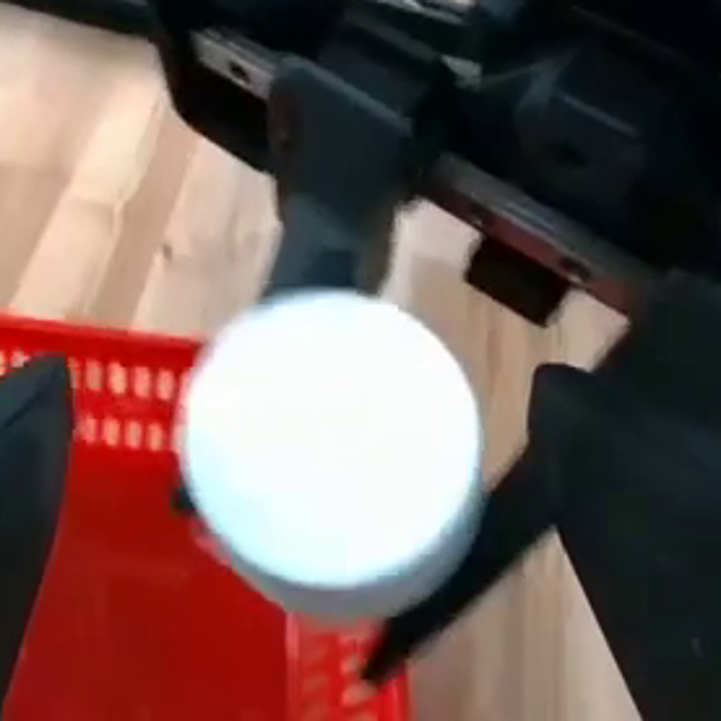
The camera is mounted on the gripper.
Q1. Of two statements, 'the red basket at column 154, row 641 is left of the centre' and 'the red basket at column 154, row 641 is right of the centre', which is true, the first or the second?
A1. the first

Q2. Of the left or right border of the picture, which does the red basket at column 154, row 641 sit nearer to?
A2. left

